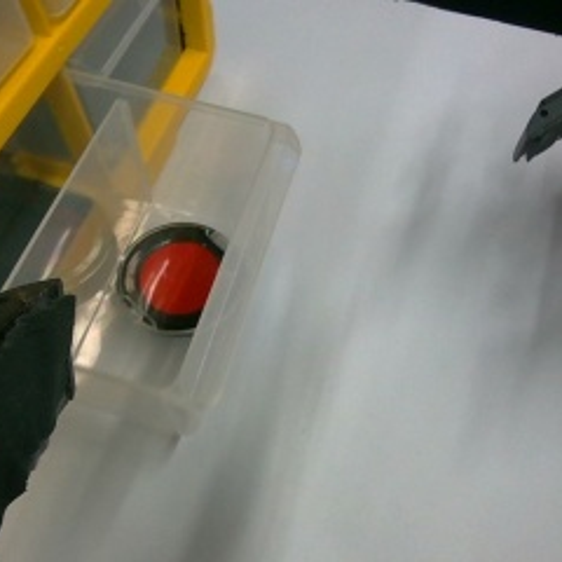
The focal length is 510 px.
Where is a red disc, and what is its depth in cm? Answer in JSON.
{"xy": [179, 270], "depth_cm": 25.1}
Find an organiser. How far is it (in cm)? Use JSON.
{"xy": [214, 169], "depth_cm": 24.0}
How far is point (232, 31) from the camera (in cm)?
38.4
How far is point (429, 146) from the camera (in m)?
0.336
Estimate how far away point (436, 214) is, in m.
0.310
